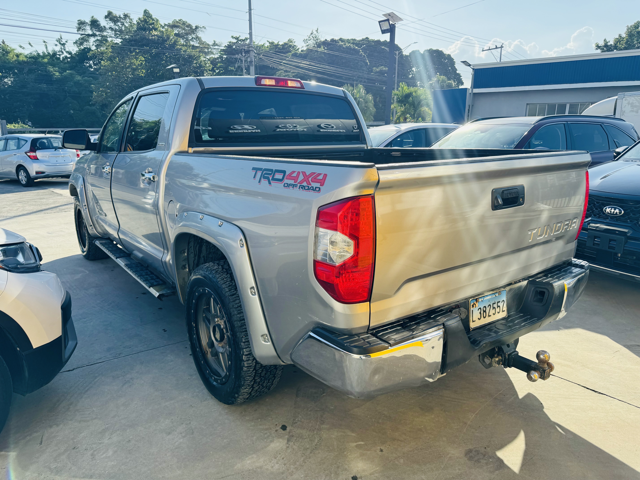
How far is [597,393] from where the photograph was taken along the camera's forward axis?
114 inches

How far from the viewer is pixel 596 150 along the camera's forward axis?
21.7ft

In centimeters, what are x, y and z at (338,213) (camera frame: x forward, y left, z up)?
(180, -8, 10)

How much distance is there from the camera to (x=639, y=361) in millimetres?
3275

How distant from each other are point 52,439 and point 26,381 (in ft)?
1.18

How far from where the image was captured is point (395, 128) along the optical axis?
8383mm

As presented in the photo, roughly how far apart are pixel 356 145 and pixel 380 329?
7.67ft

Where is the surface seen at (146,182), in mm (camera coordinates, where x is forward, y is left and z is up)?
(3350, 1277, 421)

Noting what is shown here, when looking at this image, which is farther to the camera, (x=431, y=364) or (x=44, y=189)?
(x=44, y=189)

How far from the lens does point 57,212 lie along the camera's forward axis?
904 cm

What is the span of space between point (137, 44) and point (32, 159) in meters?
46.2

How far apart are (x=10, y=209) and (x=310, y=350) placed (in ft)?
32.3

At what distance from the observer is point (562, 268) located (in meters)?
2.81

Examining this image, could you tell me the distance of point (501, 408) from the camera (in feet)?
9.00

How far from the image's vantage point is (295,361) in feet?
6.98

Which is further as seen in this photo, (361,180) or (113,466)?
(113,466)

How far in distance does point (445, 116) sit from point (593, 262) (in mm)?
28287

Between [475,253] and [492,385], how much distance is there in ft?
4.06

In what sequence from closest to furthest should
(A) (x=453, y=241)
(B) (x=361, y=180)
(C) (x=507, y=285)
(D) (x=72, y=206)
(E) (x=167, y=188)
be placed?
(B) (x=361, y=180), (A) (x=453, y=241), (C) (x=507, y=285), (E) (x=167, y=188), (D) (x=72, y=206)

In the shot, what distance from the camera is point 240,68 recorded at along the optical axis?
59.1 metres

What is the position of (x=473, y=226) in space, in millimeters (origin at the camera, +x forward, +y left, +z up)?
(2139, -721, 64)

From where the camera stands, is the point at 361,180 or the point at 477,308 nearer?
the point at 361,180

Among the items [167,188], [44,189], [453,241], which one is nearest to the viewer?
[453,241]
